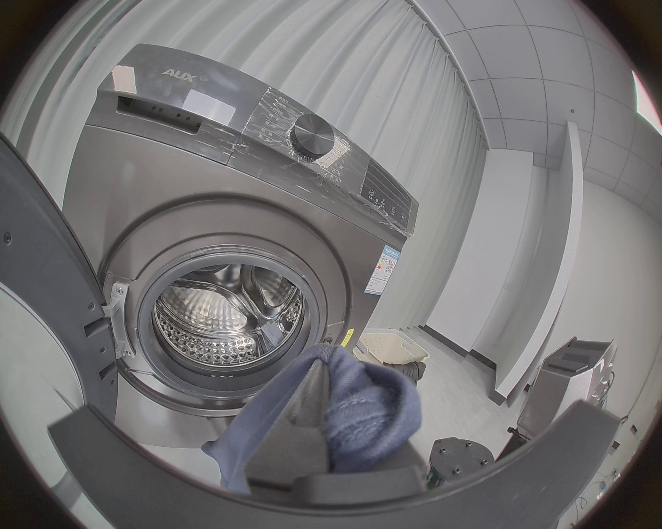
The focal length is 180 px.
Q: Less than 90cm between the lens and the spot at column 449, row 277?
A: No.
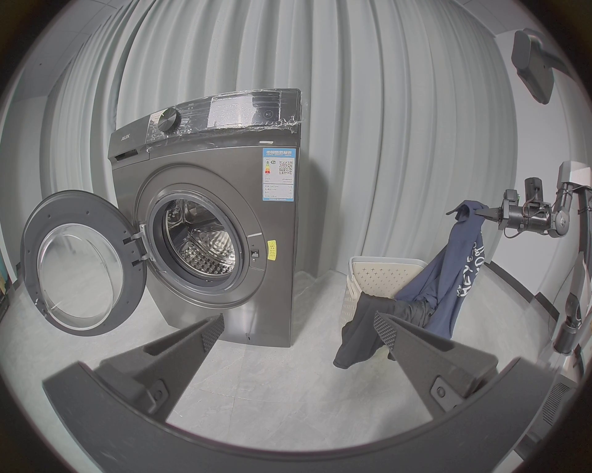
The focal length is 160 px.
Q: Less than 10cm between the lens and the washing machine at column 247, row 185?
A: No.
